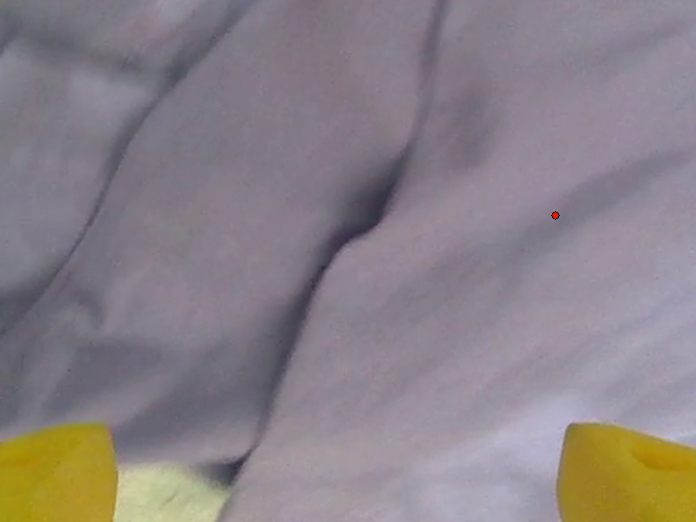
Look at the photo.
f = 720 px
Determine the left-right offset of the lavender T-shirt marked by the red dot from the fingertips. Right 5.5 cm
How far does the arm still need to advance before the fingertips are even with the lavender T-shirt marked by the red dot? 9.0 cm
